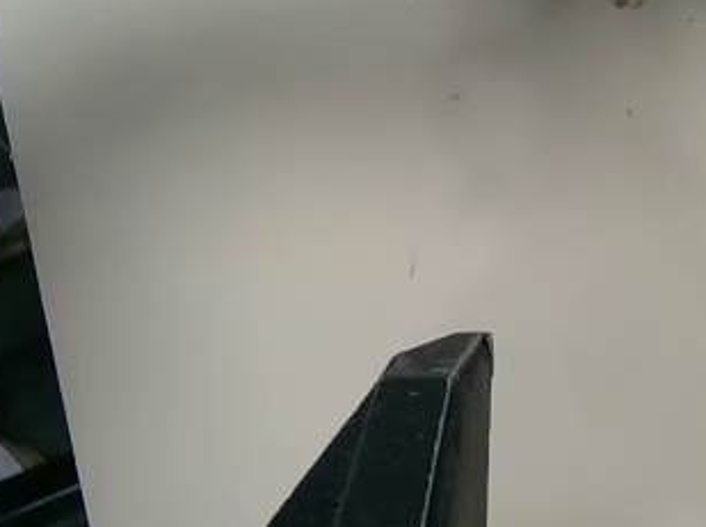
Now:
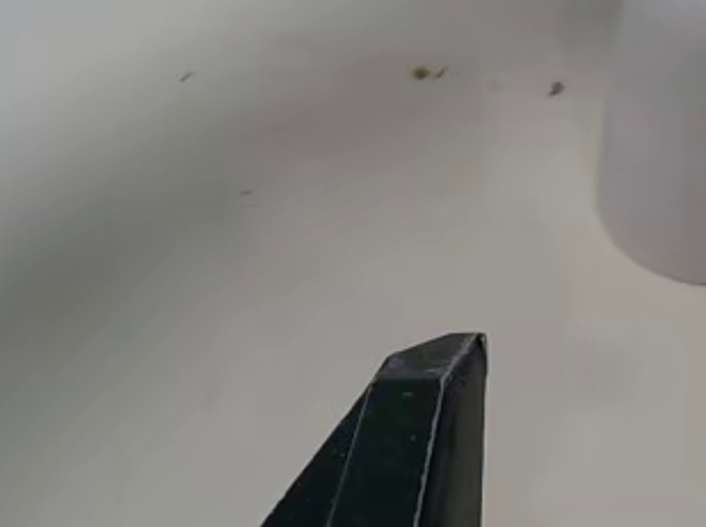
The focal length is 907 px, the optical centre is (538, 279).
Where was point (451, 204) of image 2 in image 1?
[635, 127]
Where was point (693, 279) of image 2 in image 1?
out of view
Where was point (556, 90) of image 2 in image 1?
out of view
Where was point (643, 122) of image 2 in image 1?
out of view
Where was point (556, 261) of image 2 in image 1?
out of view
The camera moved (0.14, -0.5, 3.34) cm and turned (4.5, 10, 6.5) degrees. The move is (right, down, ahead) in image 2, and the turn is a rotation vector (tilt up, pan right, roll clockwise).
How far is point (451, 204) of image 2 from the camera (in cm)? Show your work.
In image 1: (635, 127)
Lens distortion: small
Without the rotation = (635, 127) rotated by (-4.5, -10, -6.5) degrees = (463, 199)
Shift in x = 463 - 451 = 12 px
Pixels from centre = 463 - 538 = -75 px
Depth = (focal length * move right - pixels from centre * move ahead) / shift = (907 * 0.14 - (-75) * 3.34) / 12 = (126.98 - (-250.5)) / 12 = 377.48 / 12 = 31.5 cm
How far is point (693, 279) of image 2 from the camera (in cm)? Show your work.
In image 1: out of view, so can't triangulate
Estimated depth ≈ 30.3 cm
